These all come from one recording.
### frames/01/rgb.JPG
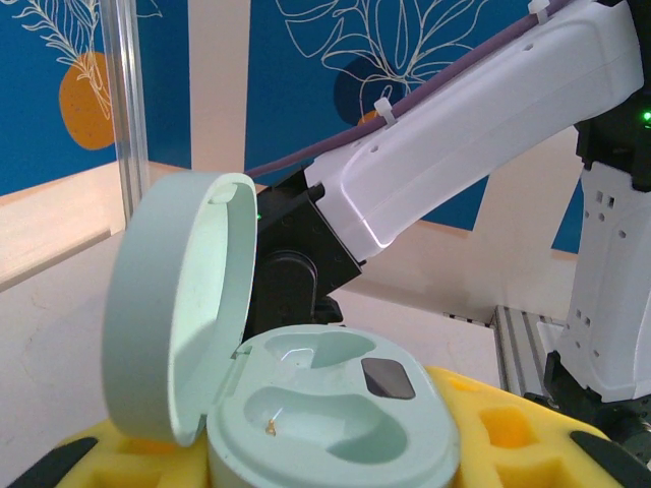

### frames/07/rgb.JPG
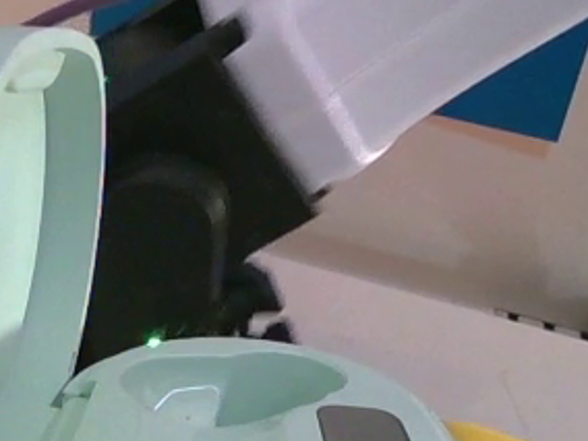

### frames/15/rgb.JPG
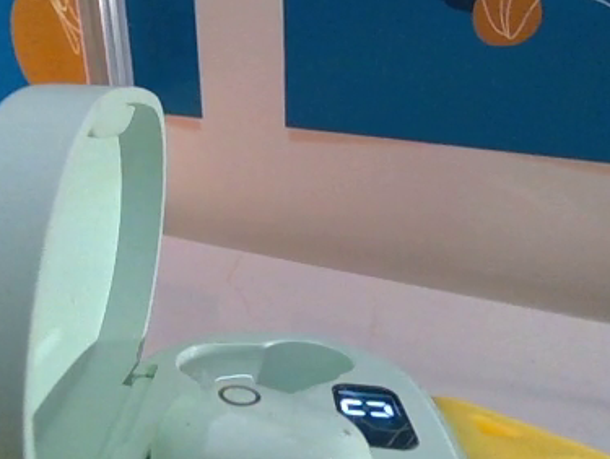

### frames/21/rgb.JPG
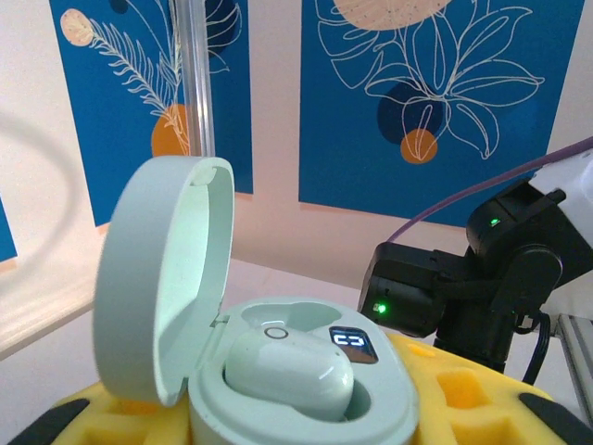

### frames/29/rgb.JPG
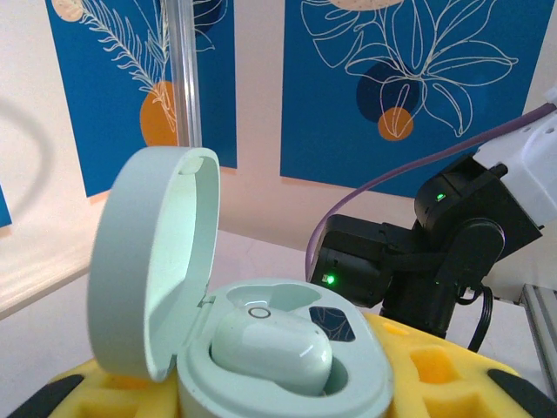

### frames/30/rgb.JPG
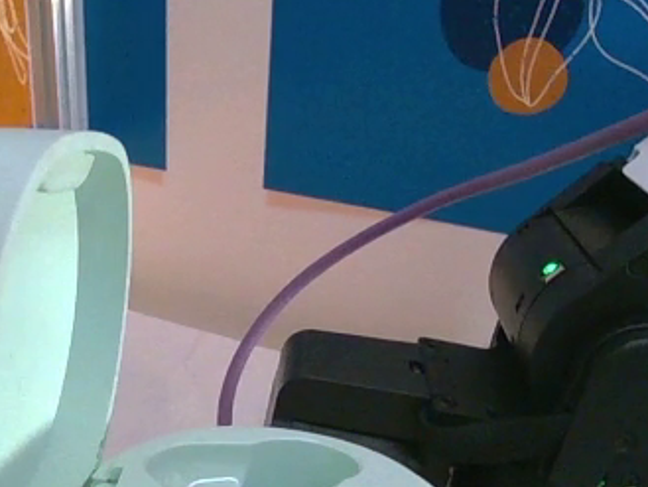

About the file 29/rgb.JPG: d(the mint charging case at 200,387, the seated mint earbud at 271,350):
1.3 cm
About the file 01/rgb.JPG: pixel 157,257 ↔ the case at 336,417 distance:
4.3 cm
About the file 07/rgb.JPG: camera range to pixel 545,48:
63.5 cm
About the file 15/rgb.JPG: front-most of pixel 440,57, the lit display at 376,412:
The lit display at 376,412
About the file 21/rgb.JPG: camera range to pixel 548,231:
24.3 cm
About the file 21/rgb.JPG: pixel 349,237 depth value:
74.2 cm
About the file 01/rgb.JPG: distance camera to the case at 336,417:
7.4 cm
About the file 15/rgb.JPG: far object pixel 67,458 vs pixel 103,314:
Pixel 103,314
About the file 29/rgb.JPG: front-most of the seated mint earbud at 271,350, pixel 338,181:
The seated mint earbud at 271,350
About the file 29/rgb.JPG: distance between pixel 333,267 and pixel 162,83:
62.5 cm
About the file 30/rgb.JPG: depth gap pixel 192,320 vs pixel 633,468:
60.6 cm
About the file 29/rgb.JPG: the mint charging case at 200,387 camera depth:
5.6 cm
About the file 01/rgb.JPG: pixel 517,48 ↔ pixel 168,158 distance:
70.3 cm
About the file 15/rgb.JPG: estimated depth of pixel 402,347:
56.2 cm
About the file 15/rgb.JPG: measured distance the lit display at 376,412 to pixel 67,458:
3.5 cm
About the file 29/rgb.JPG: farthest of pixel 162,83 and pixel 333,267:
Pixel 162,83
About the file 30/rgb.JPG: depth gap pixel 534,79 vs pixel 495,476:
37.1 cm
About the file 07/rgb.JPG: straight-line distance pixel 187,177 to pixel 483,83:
51.0 cm
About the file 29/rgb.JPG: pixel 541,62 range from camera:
50.2 cm
